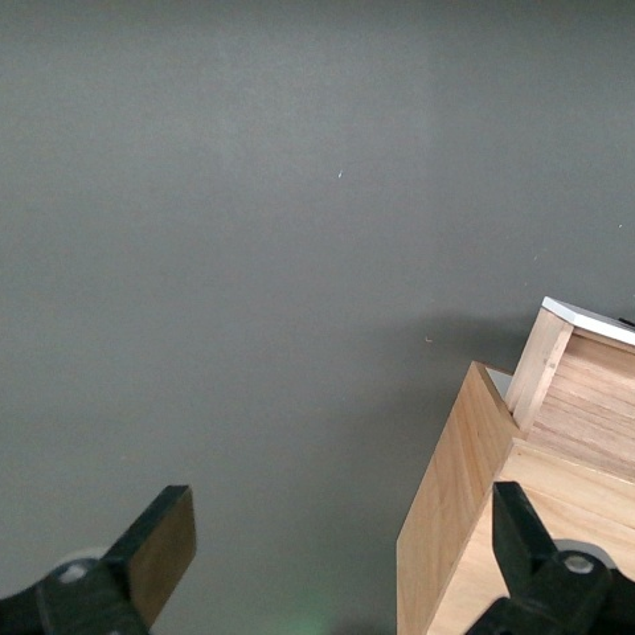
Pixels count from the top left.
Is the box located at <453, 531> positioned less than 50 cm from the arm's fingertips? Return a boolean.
true
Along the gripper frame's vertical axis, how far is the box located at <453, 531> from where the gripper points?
down 14.3 cm
